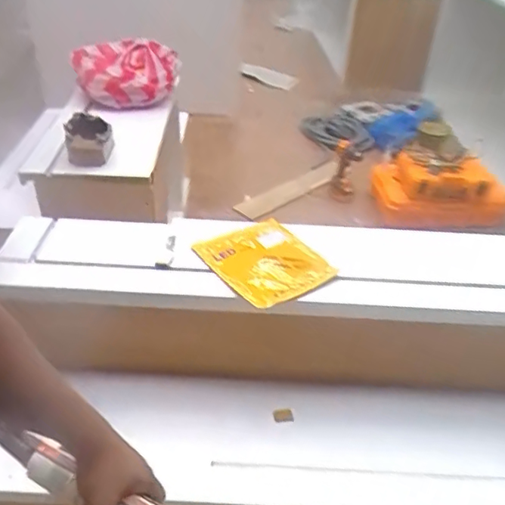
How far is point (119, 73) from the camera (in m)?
1.63
